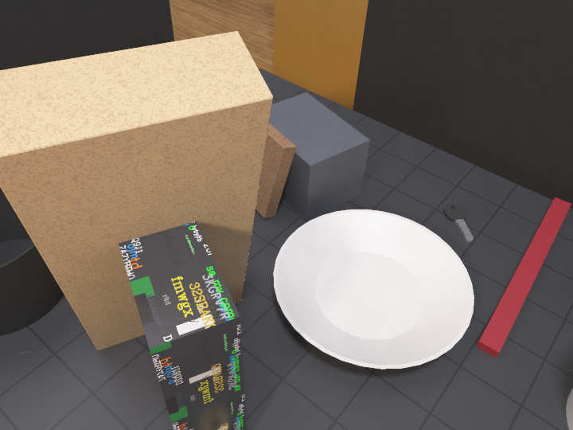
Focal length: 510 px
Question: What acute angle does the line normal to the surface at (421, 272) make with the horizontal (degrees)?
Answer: 63

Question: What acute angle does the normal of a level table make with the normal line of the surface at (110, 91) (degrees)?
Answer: 15

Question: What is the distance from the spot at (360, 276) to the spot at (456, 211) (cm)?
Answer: 13.1

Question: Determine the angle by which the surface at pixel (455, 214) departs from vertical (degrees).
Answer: 89

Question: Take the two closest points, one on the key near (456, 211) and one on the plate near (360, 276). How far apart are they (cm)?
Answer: 4.2

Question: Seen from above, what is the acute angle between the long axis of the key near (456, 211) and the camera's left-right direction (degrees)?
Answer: 82

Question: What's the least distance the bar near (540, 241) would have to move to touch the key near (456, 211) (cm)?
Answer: 4.4

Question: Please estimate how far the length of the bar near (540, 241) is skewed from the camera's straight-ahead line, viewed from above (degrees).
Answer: 35

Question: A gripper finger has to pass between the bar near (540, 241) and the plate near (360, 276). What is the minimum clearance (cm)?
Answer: 1.9

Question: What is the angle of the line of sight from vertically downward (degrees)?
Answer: 45

